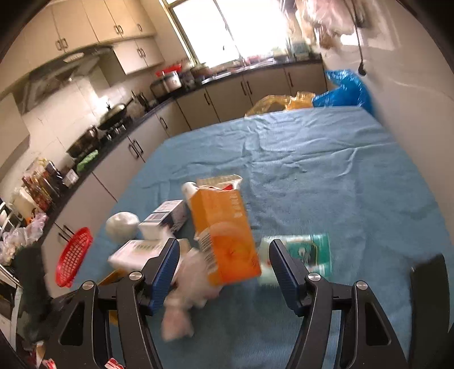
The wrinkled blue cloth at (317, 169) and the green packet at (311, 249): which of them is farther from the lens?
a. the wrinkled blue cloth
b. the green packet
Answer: a.
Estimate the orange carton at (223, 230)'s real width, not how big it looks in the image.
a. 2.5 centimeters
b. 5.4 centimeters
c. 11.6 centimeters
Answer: b.
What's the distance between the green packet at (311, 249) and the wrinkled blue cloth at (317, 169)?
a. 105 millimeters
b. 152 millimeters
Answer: b.
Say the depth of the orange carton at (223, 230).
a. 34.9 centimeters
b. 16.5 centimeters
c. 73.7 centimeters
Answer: b.
